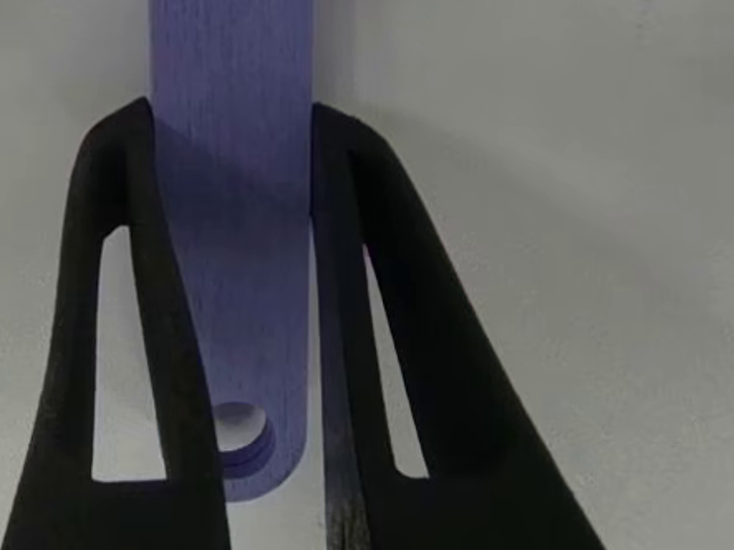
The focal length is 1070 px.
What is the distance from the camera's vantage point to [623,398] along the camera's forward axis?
0.492 ft

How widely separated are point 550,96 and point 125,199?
0.054 metres

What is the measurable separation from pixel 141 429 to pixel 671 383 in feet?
0.228

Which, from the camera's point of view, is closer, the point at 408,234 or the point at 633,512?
the point at 408,234

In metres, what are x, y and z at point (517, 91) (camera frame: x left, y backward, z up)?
(-0.017, -0.133, 0.022)

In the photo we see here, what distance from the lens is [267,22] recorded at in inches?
4.49

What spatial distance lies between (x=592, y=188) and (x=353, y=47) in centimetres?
3.5

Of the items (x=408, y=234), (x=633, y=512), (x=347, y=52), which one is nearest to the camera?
(x=408, y=234)

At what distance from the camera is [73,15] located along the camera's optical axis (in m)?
0.119

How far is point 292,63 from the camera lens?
113 millimetres

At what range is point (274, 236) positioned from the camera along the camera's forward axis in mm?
117

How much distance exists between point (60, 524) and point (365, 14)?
0.239 feet

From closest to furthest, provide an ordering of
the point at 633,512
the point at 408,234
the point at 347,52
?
the point at 408,234, the point at 347,52, the point at 633,512

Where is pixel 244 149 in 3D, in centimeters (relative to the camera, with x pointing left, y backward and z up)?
(1.3, -11.3, 1.3)

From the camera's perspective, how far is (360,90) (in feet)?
0.422

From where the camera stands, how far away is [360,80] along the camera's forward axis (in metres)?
0.128

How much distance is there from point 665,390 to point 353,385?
7.2 cm

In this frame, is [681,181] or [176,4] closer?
[176,4]

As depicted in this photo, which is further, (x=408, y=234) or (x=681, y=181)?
(x=681, y=181)

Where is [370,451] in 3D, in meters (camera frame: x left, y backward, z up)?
(0.000, -0.085, -0.013)

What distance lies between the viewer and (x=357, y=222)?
105mm

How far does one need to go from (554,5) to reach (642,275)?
3.7cm

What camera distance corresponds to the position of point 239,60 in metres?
0.113
